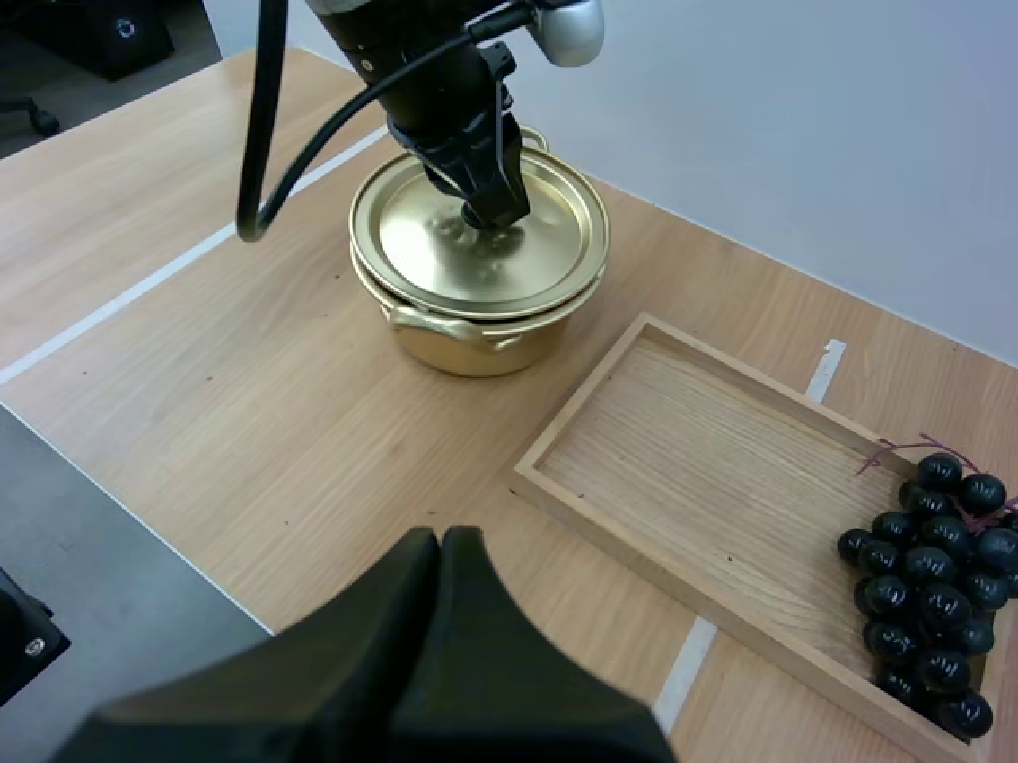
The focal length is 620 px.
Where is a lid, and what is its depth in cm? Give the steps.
Location: (411, 239)
Endpoints: (352, 242), (606, 229)
Span in the image = √((606 − 352)² + (242 − 229)²) = 254 px
True span ≈ 16.5 cm
Depth = focal length × true span ÷ span in the image = 620 × 16.5 ÷ 254 = 40.3 cm
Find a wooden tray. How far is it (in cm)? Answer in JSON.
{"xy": [711, 477], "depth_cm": 38.0}
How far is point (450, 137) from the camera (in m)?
0.31
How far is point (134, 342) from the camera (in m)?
0.42
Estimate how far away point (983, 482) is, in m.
0.33
